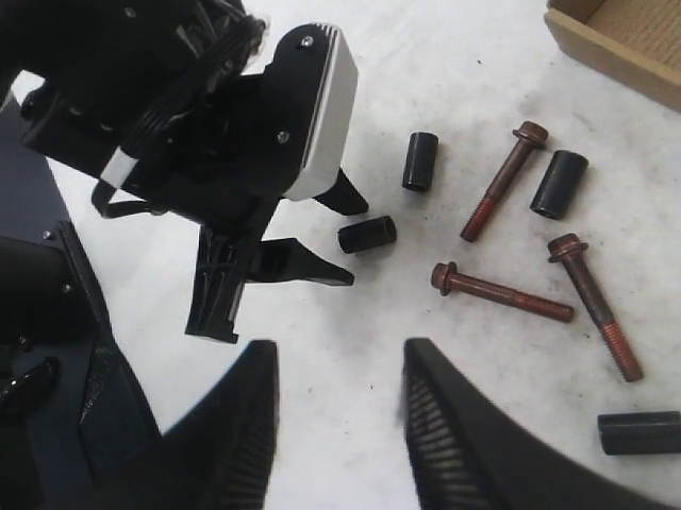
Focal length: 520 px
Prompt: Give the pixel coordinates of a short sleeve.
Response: (367, 234)

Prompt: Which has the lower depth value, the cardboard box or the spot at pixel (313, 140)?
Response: the spot at pixel (313, 140)

